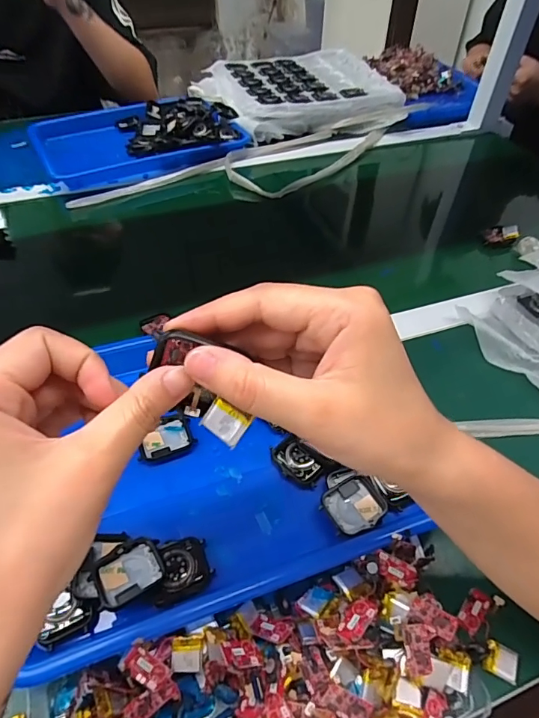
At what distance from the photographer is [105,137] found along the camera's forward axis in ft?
2.633

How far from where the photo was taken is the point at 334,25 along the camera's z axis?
5.413 ft

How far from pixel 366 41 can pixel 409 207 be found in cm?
57.1

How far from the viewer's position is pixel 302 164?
2.708ft

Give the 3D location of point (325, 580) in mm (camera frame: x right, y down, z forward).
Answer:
(39, 155, 318)

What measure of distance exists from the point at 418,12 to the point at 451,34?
0.437ft

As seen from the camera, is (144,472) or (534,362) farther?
(534,362)

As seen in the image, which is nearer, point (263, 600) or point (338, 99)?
point (263, 600)

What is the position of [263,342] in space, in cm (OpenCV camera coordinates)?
(-0.2, -0.7, 20.0)

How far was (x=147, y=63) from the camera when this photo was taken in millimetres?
911

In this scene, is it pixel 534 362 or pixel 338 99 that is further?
pixel 338 99

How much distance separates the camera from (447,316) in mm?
495

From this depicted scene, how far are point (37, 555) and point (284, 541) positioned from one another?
0.216m

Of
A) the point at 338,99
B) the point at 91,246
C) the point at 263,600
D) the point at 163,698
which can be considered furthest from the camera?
the point at 91,246

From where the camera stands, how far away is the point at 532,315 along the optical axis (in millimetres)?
469

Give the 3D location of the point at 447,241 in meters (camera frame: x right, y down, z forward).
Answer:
(0.398, -0.262, 1.015)

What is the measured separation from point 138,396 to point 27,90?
1.091 meters

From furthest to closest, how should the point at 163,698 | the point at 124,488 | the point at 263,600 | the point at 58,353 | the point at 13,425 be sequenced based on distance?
the point at 124,488, the point at 263,600, the point at 163,698, the point at 58,353, the point at 13,425

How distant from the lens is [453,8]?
1413 mm

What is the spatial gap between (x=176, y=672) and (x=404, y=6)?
68.84 inches

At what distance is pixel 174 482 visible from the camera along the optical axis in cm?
35.4

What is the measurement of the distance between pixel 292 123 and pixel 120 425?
775 millimetres

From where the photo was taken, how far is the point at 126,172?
71.1 centimetres
